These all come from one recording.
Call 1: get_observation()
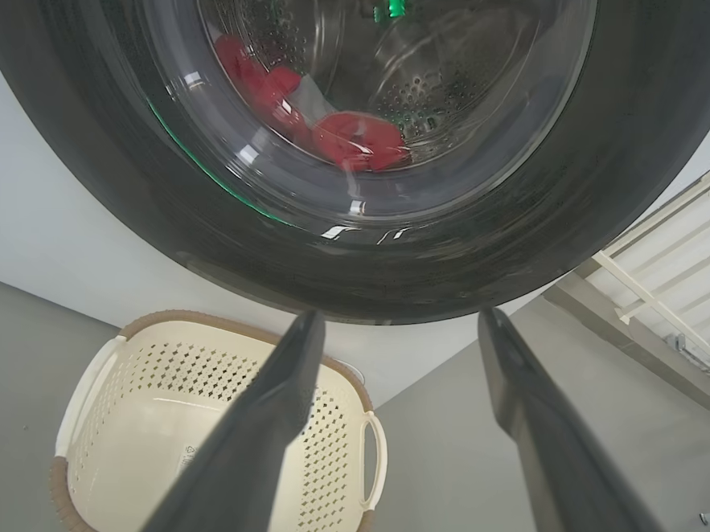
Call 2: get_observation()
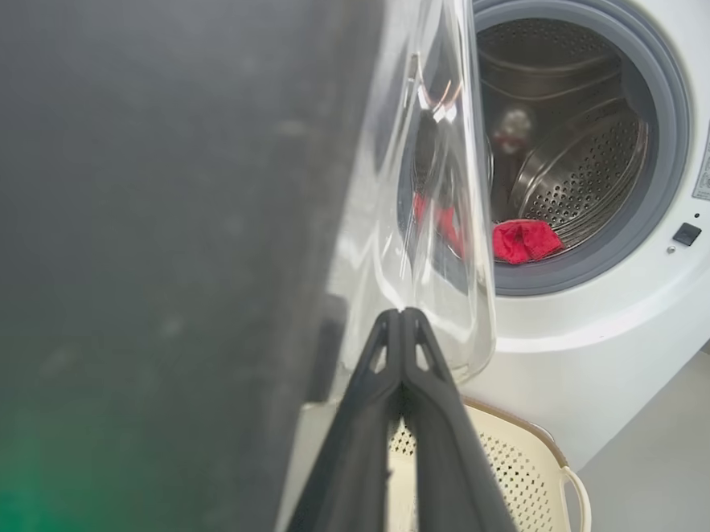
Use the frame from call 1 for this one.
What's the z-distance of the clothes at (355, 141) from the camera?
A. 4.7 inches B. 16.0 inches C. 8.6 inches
B
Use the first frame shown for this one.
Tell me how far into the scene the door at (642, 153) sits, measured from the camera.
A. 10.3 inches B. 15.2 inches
A
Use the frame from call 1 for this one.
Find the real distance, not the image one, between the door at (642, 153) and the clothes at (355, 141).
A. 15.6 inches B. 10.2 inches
B
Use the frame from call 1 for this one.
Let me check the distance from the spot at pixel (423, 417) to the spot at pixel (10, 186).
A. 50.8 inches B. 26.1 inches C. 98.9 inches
B
